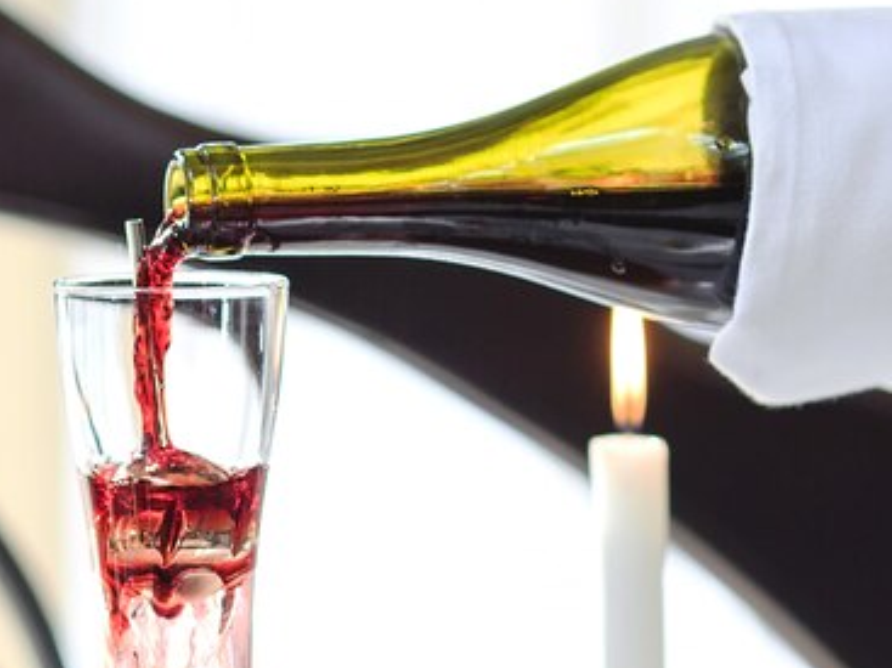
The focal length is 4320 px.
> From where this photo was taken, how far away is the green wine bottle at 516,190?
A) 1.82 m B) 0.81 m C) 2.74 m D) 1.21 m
D)
